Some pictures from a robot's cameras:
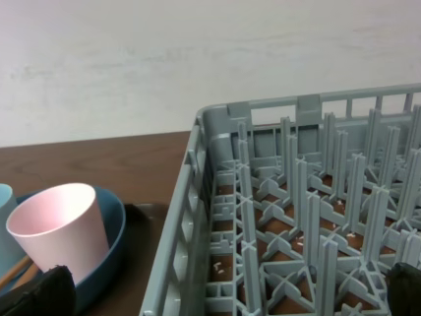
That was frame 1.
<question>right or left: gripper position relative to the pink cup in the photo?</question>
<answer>right</answer>
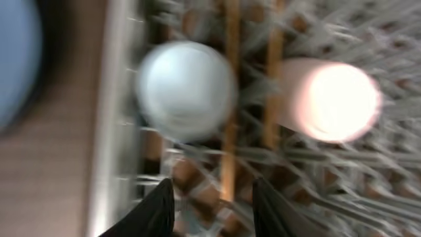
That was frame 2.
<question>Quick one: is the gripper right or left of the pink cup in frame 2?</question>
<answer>left</answer>
